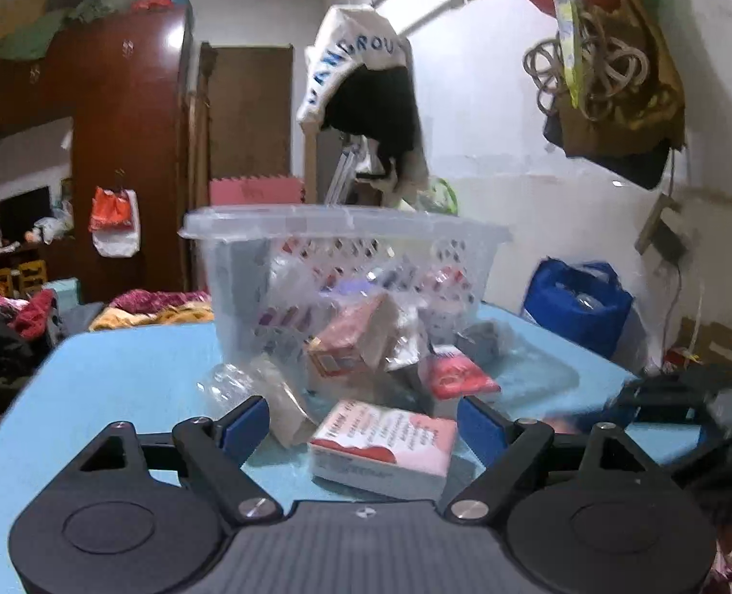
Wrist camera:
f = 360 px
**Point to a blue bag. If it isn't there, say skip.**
[575, 300]

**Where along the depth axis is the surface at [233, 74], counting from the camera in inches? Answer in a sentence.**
It's 93.8 inches away.

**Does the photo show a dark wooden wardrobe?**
yes

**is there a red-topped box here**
yes

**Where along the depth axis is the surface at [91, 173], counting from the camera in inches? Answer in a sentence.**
The depth is 69.6 inches.

